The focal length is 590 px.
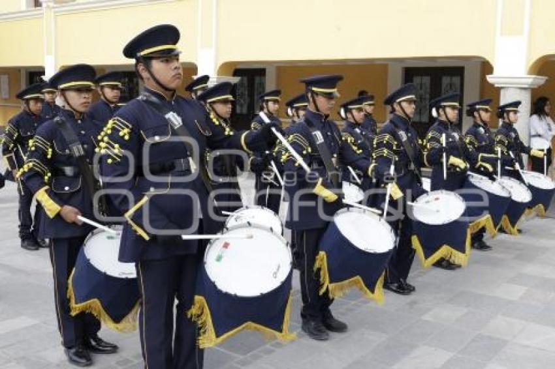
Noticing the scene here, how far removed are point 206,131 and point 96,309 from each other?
4.24 ft

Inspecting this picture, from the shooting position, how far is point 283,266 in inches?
127

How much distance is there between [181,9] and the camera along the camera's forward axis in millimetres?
13414

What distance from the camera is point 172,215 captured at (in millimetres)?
2957

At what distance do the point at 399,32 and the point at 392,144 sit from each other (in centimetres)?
558

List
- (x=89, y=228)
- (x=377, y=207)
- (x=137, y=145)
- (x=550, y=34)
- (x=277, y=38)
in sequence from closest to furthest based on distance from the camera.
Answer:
1. (x=137, y=145)
2. (x=89, y=228)
3. (x=377, y=207)
4. (x=550, y=34)
5. (x=277, y=38)

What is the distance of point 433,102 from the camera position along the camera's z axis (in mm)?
6406

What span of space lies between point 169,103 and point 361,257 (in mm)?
1734

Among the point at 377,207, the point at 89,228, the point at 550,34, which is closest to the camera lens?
the point at 89,228

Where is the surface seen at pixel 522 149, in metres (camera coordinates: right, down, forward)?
(3.61, -0.52, 8.77)

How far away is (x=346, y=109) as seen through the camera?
23.0 feet

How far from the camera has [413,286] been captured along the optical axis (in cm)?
565

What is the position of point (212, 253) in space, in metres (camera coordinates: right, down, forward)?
(-0.34, 0.37, 3.12)

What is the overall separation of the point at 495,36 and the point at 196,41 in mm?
6607

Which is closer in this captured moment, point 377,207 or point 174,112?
point 174,112

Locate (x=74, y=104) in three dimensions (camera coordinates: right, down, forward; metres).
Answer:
(-1.30, -0.51, 3.80)

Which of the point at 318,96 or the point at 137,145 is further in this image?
the point at 318,96

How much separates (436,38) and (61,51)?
11.1 meters

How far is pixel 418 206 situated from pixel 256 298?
2.83m

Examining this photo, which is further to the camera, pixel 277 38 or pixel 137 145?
pixel 277 38

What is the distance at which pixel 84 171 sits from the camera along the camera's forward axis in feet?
12.3

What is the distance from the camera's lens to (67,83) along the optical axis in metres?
3.71

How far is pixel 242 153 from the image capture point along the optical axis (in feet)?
17.2
